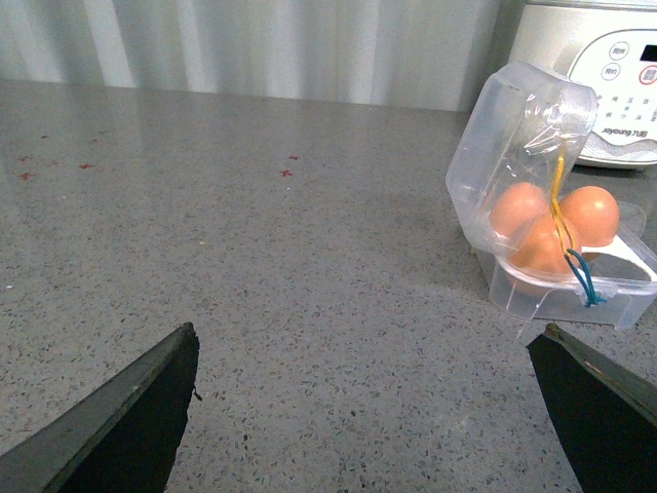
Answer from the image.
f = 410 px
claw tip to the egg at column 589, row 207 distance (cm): 24
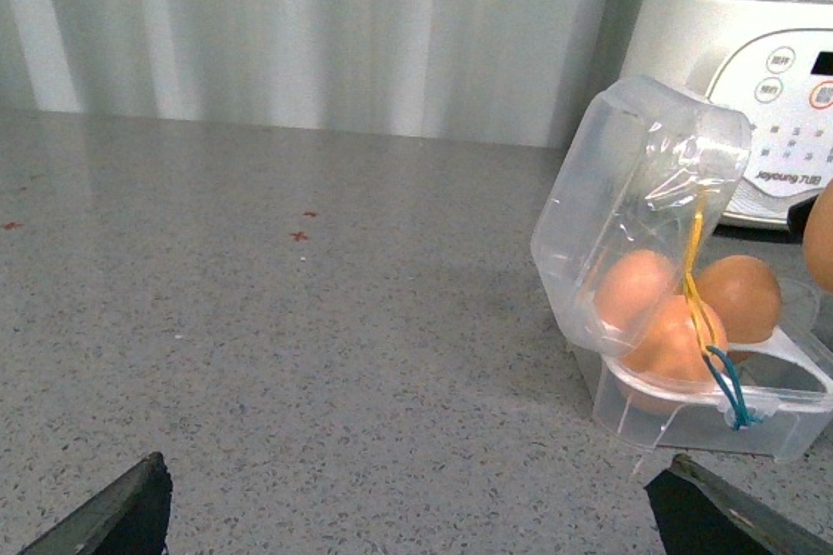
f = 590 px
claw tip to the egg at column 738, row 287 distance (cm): 25
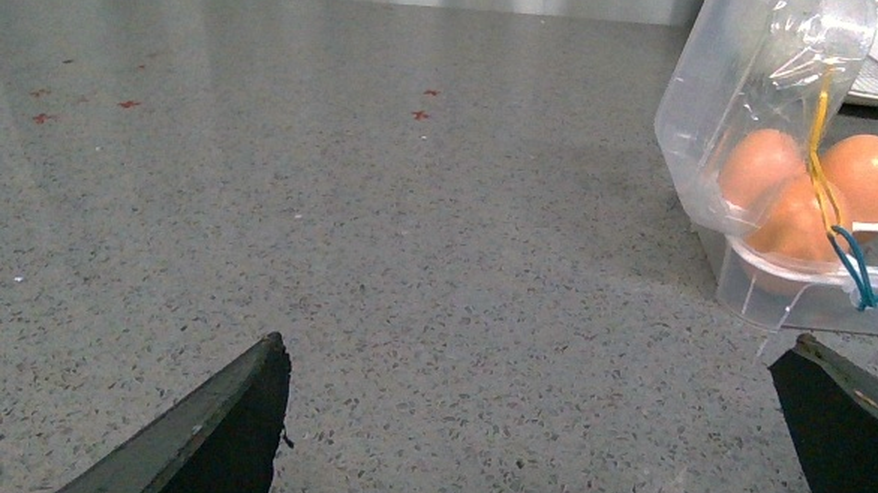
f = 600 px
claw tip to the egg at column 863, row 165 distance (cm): 25
